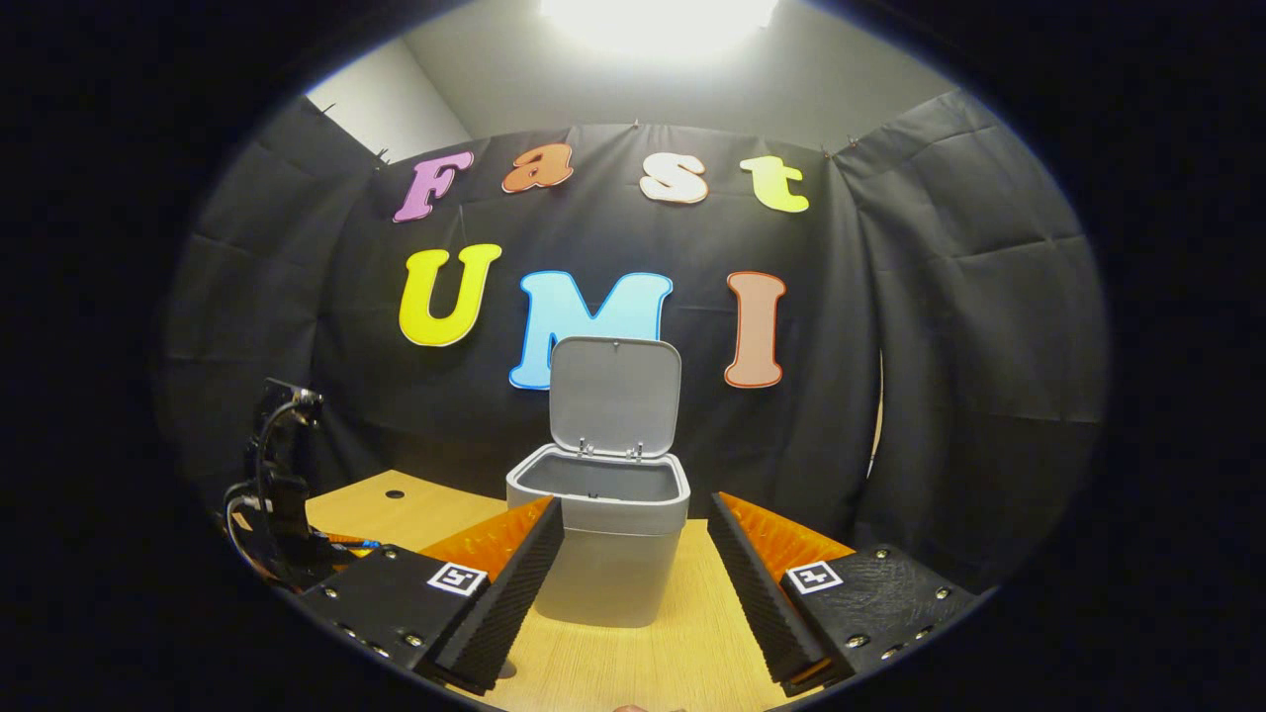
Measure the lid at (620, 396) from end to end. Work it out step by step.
Real size ≈ 19.1 cm
Edges: (550, 393), (677, 399)
Size in the image = √((677 − 550)² + (399 − 393)²) = 127 px
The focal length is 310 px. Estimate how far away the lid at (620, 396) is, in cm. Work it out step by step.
Distance = focal length × real size ÷ size in the image = 310 × 19.1 ÷ 127 = 46.6 cm
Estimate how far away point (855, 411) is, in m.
0.655
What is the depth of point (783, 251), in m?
0.693
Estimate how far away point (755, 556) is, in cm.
8.3
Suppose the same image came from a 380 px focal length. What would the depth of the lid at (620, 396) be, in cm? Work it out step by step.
Distance = focal length × real size ÷ size in the image = 380 × 19.1 ÷ 127 = 57.1 cm
